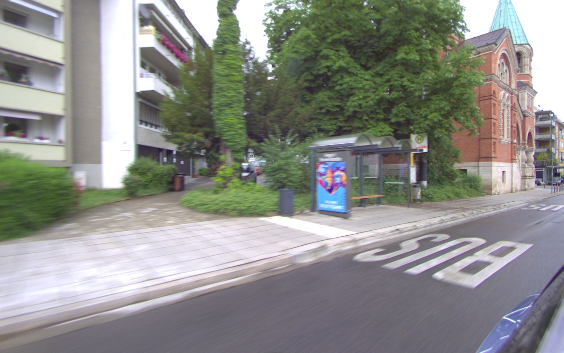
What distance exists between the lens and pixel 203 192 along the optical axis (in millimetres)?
11770

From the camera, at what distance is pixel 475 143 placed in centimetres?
2346

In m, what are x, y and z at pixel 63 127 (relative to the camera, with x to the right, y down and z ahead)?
(-12.07, -2.45, 16.36)

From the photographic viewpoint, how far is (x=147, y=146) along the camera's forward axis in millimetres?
20680

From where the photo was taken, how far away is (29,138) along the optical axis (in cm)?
1620

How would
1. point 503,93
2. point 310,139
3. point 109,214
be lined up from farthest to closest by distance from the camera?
1. point 503,93
2. point 310,139
3. point 109,214

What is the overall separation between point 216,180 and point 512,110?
90.6ft

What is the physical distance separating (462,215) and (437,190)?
665cm

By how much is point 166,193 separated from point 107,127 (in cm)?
676

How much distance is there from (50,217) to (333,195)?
8.13m

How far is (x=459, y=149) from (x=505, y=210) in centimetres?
782

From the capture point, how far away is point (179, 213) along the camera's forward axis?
9.37m

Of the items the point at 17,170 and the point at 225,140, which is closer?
the point at 17,170

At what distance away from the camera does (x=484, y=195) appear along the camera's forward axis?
20.3 meters

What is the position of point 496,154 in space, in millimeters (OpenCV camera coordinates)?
(16950, -1401, 22671)

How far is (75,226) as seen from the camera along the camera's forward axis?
24.5 ft

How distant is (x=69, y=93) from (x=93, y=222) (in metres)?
12.2

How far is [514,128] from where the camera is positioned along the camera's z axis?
26.5 metres

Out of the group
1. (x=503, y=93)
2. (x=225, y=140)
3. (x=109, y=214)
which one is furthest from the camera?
(x=503, y=93)

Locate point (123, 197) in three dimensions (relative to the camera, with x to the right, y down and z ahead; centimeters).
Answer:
(-681, 104, 1286)

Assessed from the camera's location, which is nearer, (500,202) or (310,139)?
(310,139)

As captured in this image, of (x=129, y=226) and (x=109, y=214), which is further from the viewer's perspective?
(x=109, y=214)

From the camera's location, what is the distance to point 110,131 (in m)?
18.6
